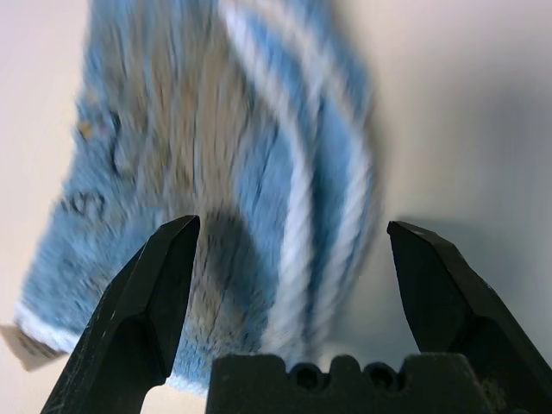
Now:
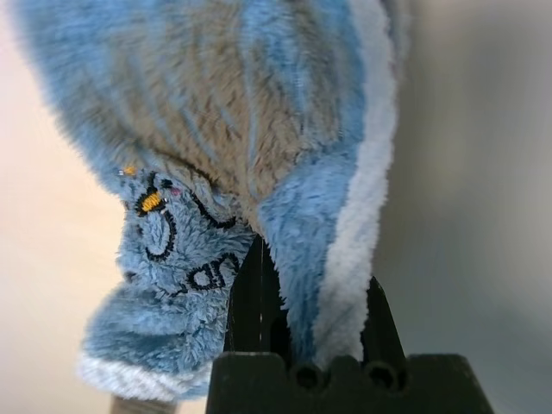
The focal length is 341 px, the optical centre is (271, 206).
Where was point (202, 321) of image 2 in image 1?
out of view
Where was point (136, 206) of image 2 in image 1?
moved
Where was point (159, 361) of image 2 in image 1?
out of view
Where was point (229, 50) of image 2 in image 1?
out of view
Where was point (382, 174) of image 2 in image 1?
moved
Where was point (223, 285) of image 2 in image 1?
out of view
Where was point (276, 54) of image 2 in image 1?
out of view
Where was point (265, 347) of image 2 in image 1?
on the gripper
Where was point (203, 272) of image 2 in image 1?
out of view
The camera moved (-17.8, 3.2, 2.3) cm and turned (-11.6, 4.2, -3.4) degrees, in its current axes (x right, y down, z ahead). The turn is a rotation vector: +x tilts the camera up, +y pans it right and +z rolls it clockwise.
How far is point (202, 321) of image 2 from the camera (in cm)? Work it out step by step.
Same point in image 1: out of view, so can't triangulate
Depth by eye ~ 11.7 cm
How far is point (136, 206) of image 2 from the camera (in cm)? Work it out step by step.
Same point in image 1: it moved, so can't triangulate
Depth by eye ~ 11.8 cm
